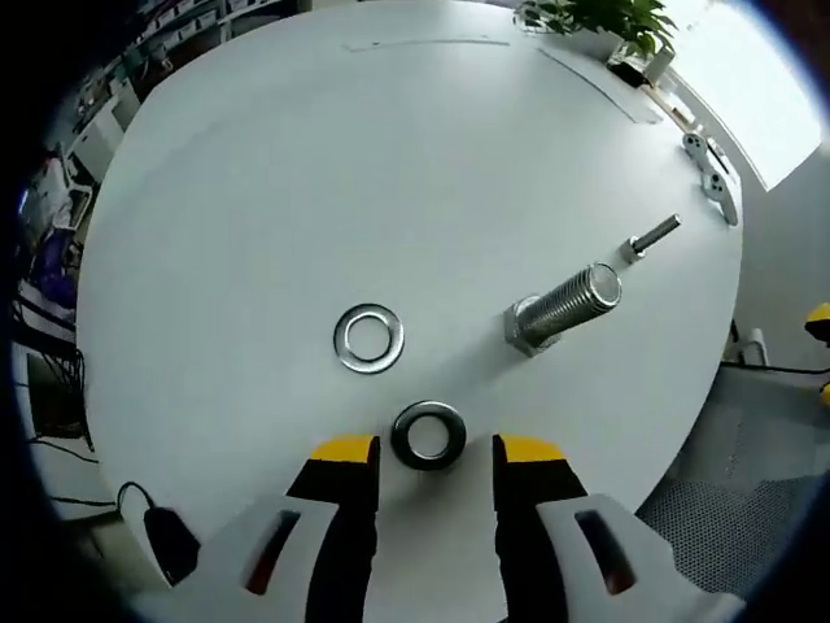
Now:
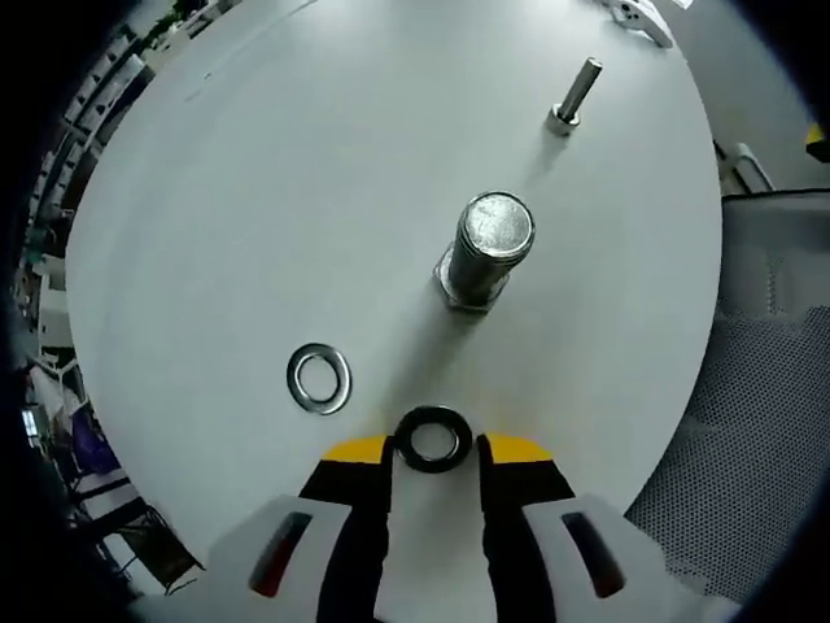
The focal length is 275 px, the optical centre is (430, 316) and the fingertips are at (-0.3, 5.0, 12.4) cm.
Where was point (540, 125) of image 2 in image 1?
[615, 247]
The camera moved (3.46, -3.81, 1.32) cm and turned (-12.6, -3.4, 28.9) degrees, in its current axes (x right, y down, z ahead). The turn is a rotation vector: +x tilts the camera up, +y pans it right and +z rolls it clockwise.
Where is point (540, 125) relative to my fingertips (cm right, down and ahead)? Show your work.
Match in image 1: (615, 247)
Lens distortion: large, but it mostly cancels out here
With the camera's turn undone = (615, 247) rotated by (12.6, 3.4, -28.9) degrees = (581, 72)
Parallax in y = 72 − 125 = -53 px
Pixels from centre = 72 − 316 = -244 px
Depth = (focal length × move down − pixels from centre × move ahead) / parallax = (275 × (-3.81) − (-244) × 1.32) / (-53) = (-1047.75 − (-322.08)) / (-53) = -725.67 / (-53) = 13.7 cm
Right of the camera ≈ 7.1 cm
Down from the camera ≈ -12.5 cm
Offset = (right, down, depth) − fingertips = (7.1, -12.5, 13.7) − (-0.3, 5.0, 12.4) = (7.4, -17.5, 1.3) cm
Would closing now pinch that exact spot? no
